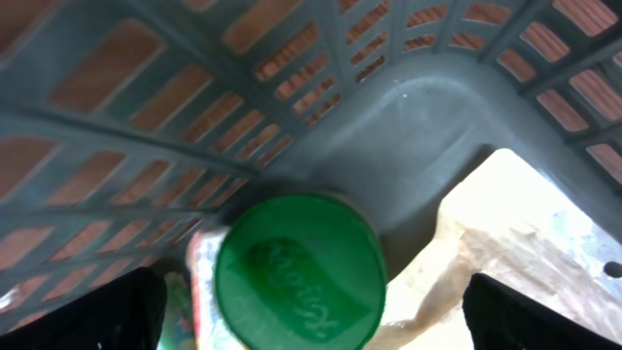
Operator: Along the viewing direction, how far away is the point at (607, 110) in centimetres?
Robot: 13.3 cm from the camera.
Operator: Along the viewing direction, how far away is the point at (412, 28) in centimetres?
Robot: 15.7 cm from the camera.
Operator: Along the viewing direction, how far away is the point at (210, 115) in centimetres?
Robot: 11.3 cm from the camera.
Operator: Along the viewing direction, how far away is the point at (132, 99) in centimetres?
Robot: 8.3 cm from the camera.
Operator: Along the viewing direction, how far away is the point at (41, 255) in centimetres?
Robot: 11.5 cm from the camera.
